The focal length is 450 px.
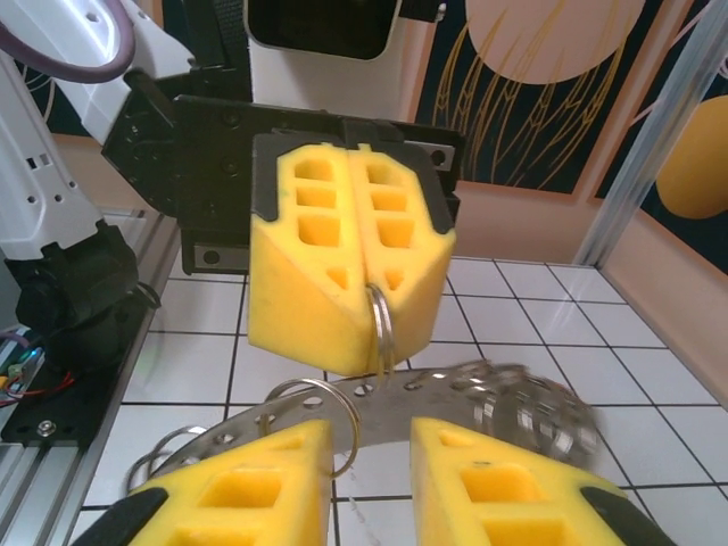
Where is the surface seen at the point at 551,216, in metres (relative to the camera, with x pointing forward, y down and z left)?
(0.801, -0.109, -0.335)

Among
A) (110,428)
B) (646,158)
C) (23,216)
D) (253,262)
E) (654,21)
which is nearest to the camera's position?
(253,262)

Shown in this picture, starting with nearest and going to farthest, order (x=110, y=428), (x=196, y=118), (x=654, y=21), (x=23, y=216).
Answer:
1. (x=196, y=118)
2. (x=23, y=216)
3. (x=110, y=428)
4. (x=654, y=21)

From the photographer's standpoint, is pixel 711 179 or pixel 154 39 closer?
pixel 154 39

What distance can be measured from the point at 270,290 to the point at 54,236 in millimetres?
330

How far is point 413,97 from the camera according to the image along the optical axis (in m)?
0.654

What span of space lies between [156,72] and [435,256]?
0.223 m

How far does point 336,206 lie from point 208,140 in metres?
0.056

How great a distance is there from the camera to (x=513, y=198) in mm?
769

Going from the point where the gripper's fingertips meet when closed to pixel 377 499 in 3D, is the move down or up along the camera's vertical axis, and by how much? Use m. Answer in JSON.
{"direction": "down", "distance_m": 0.159}

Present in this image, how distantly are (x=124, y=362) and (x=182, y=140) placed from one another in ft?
1.305

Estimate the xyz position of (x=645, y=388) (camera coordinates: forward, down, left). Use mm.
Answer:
(564, 140, -357)

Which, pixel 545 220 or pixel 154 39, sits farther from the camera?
pixel 545 220

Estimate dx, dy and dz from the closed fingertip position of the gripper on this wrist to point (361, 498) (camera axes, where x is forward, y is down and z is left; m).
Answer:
(0.295, 0.157, 0.004)

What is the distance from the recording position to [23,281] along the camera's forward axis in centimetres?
35.6

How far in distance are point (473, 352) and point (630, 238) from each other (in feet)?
1.410

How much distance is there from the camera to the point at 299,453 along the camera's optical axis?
7.4cm

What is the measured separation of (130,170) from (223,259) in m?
0.114

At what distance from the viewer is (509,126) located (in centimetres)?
69.7

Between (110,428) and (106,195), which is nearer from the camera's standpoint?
(110,428)

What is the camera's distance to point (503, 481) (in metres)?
0.071

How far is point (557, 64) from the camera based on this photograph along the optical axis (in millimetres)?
651

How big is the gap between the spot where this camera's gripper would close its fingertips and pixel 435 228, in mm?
53

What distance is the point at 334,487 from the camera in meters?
0.393

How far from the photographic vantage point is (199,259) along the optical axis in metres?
0.165

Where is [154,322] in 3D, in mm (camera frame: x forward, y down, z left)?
(515, 51, 241)

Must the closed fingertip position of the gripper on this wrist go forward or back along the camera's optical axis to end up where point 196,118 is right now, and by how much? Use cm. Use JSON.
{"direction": "forward", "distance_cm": 4.3}
